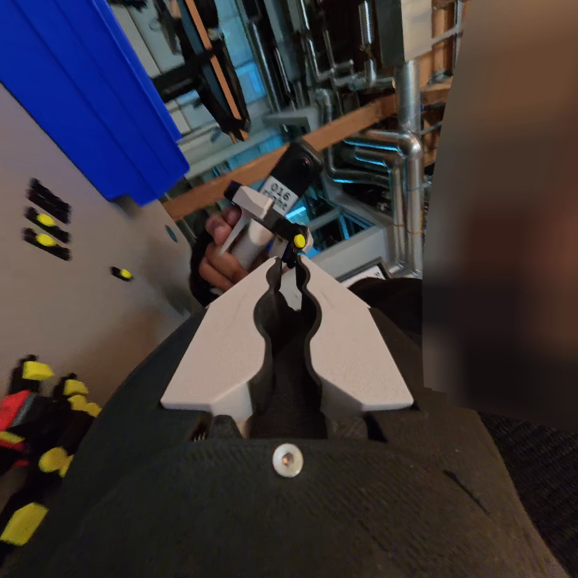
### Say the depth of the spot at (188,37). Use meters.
Somewhere near 1.217 m.

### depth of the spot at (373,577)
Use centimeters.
Looks like 3.7 cm.

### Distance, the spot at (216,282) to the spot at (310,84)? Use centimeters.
Roughly 493.9 cm in a straight line.

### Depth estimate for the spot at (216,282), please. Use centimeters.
It's 28.0 cm away.

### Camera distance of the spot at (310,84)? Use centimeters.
Close to 399.9 cm.

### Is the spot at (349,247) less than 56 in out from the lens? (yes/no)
No.

